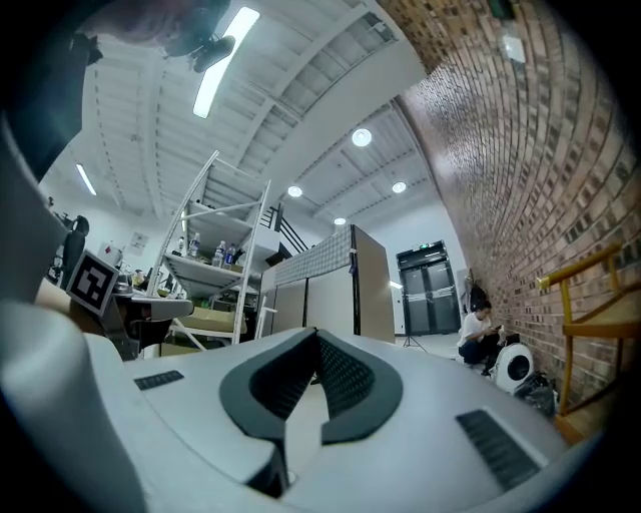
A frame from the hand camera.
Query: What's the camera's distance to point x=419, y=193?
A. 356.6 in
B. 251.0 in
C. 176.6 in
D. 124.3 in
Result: C
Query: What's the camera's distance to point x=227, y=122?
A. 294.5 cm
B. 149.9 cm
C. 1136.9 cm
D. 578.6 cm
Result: B
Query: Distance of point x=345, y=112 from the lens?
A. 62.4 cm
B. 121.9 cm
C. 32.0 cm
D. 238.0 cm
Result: B
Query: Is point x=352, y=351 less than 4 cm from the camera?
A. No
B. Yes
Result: A
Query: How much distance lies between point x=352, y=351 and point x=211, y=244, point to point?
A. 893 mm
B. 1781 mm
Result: B
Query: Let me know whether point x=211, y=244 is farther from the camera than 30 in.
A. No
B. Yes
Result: B
